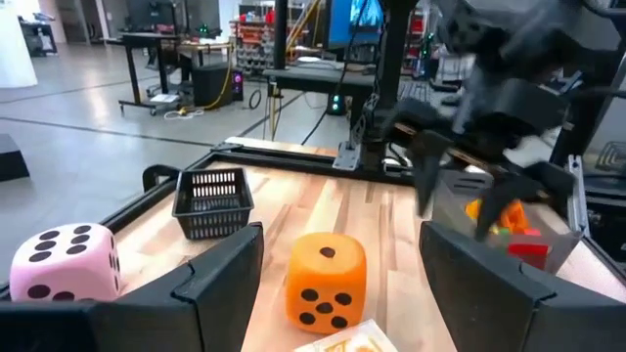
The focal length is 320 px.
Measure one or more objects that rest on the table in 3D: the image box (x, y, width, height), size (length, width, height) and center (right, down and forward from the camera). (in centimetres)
orange dice: [286, 233, 81, 101], [7.7, 6.6, 8.6], [1.3, 12.1, 34.3] cm

